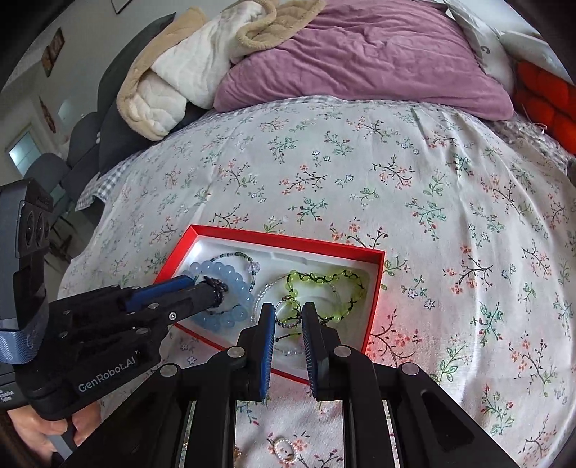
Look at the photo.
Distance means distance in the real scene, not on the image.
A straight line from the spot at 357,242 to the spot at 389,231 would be 36 mm long.
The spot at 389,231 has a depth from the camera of 201 mm.
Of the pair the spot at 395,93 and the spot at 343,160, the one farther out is the spot at 395,93.
